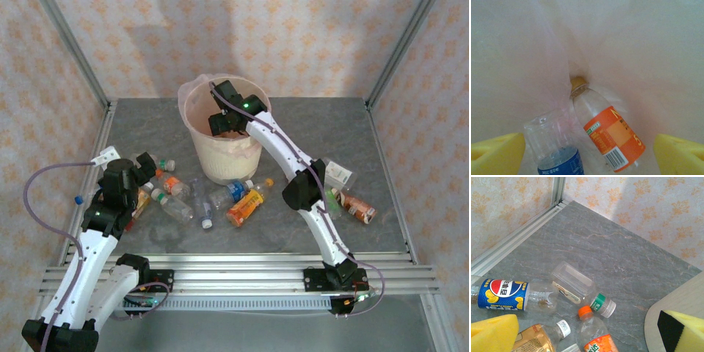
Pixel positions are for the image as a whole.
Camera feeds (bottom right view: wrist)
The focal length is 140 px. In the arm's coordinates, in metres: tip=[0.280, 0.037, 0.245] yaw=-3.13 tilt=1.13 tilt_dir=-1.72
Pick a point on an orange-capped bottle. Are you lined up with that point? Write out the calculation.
Orange-capped bottle: pixel (595, 333)
Where the gripper would land if lowered straight down: (553, 349)
Gap right in the picture ~ 0.076 m
Gap up in the picture ~ 0.031 m
Picture right, in the arm's axes = (cos(yaw), sin(yaw)) = (cos(-3.13), sin(-3.13)) = (-1.000, -0.012)
Picture up, in the arm's axes = (-sin(yaw), cos(yaw)) = (0.012, -1.000)
Move = gap right * picture right + gap up * picture up = 0.076 * (-1.000, -0.012) + 0.031 * (0.012, -1.000) = (-0.076, -0.032) m
Target = tip + move = (0.280, 0.037) + (-0.076, -0.032) = (0.204, 0.005) m
Distance to move = sqrt((-0.076)**2 + (-0.032)**2) = 0.082 m
Lined up (within 0.02 m)? 0.082 >= 0.02, so no
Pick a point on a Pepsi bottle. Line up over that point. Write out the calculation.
Pepsi bottle: pixel (505, 293)
Where the gripper would land if lowered straight down: (553, 349)
Gap right in the picture ~ -0.098 m
Gap up in the picture ~ 0.085 m
Picture right, in the arm's axes = (cos(yaw), sin(yaw)) = (cos(-3.13), sin(-3.13)) = (-1.000, -0.012)
Picture up, in the arm's axes = (-sin(yaw), cos(yaw)) = (0.012, -1.000)
Move = gap right * picture right + gap up * picture up = -0.098 * (-1.000, -0.012) + 0.085 * (0.012, -1.000) = (0.099, -0.084) m
Target = tip + move = (0.280, 0.037) + (0.099, -0.084) = (0.379, -0.047) m
Distance to move = sqrt(0.099**2 + (-0.084)**2) = 0.130 m
Lined up before moving (within 0.02 m)? 0.130 >= 0.02, so no
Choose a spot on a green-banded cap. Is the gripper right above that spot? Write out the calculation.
Green-banded cap: pixel (598, 302)
Where the gripper would land if lowered straight down: (553, 349)
Gap right in the picture ~ 0.087 m
Gap up in the picture ~ 0.096 m
Picture right, in the arm's axes = (cos(yaw), sin(yaw)) = (cos(-3.13), sin(-3.13)) = (-1.000, -0.012)
Picture up, in the arm's axes = (-sin(yaw), cos(yaw)) = (0.012, -1.000)
Move = gap right * picture right + gap up * picture up = 0.087 * (-1.000, -0.012) + 0.096 * (0.012, -1.000) = (-0.086, -0.097) m
Target = tip + move = (0.280, 0.037) + (-0.086, -0.097) = (0.194, -0.060) m
Distance to move = sqrt((-0.086)**2 + (-0.097)**2) = 0.130 m
Lined up (within 0.02 m)? 0.130 >= 0.02, so no
